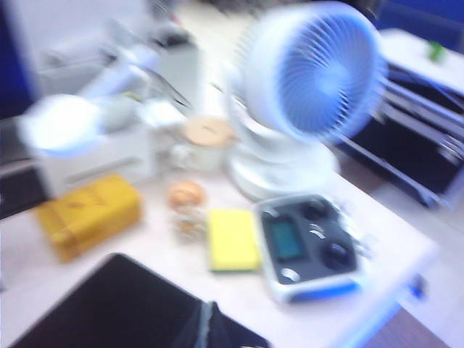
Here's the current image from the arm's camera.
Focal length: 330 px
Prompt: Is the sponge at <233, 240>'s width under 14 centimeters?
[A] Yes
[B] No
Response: [A]

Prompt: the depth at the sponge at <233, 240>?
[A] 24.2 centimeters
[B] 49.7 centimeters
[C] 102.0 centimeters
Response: [B]

